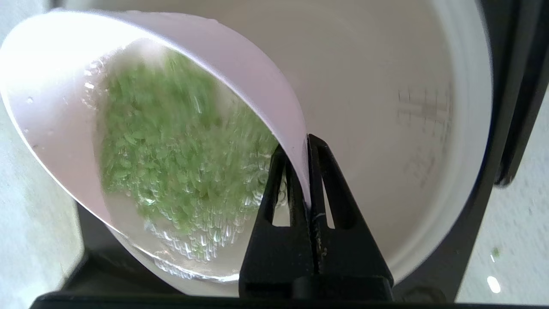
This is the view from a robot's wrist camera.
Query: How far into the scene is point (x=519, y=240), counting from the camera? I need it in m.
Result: Around 0.263 m.
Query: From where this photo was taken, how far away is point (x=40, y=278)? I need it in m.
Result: Around 0.517 m.
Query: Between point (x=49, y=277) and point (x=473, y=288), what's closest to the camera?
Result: Point (x=473, y=288).
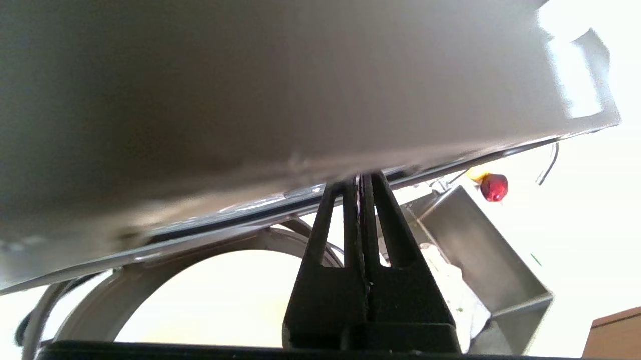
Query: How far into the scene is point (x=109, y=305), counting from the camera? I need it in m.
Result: Around 0.262 m.
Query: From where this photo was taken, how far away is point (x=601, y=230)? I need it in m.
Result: Around 0.918 m.
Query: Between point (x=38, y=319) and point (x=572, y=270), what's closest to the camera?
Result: Point (x=38, y=319).
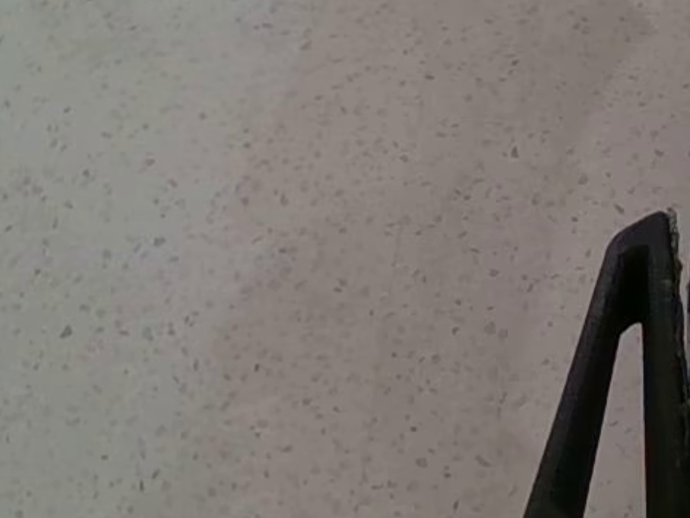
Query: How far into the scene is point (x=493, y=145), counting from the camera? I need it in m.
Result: Around 0.382 m.
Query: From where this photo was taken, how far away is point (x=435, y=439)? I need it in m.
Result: Around 0.317 m.
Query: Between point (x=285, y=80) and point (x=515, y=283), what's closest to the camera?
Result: Point (x=515, y=283).
